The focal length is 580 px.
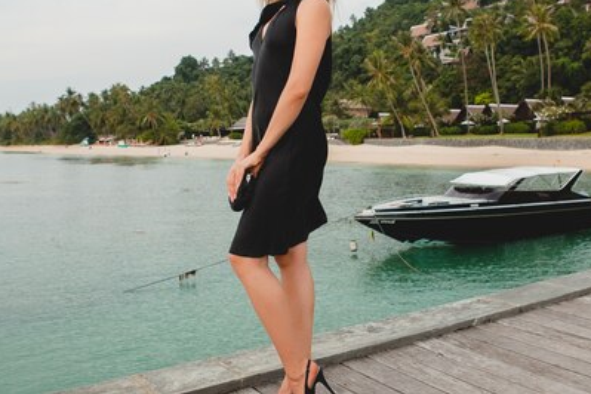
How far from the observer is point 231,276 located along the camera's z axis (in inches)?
550

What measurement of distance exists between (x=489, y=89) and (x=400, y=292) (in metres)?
61.1

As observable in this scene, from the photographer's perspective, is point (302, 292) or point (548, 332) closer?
point (302, 292)

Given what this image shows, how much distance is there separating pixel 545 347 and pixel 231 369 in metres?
1.92

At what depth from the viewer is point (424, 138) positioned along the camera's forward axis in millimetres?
60634

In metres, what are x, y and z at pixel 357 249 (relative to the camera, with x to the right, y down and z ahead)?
(1.75, 1.46, 16.34)

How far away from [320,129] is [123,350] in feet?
26.2

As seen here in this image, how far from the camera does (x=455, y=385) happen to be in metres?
3.08

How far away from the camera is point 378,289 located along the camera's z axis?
12.5 meters

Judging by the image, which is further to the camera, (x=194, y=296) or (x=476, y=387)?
(x=194, y=296)

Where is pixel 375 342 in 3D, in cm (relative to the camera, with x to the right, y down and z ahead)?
(49, 88, 357)

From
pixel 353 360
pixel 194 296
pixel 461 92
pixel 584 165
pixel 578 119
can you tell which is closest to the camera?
pixel 353 360

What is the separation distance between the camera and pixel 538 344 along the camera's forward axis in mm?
3643

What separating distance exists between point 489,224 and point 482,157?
33871mm

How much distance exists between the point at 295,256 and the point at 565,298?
2.87m

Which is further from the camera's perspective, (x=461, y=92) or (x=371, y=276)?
(x=461, y=92)

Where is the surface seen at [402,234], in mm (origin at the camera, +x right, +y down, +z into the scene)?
(2604, 912, 14129)

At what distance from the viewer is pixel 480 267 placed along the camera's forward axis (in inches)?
535

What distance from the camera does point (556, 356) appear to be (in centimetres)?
345

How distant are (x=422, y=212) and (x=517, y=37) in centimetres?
6357

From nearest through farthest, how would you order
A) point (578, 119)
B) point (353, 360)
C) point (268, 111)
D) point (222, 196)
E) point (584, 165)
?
point (268, 111) → point (353, 360) → point (222, 196) → point (584, 165) → point (578, 119)

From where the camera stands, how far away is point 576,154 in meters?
40.9

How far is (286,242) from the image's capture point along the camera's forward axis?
102 inches
